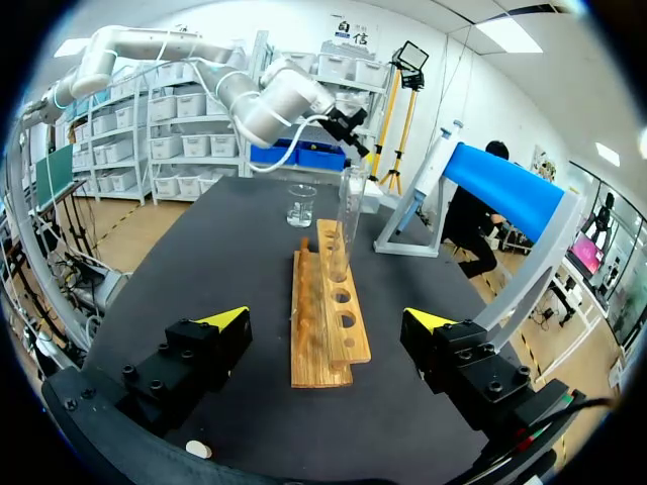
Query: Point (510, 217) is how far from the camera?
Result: Maybe 18 centimetres.
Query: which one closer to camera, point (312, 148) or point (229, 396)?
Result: Point (229, 396) sits closer.
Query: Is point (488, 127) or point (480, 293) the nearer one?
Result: Looks like point (480, 293).
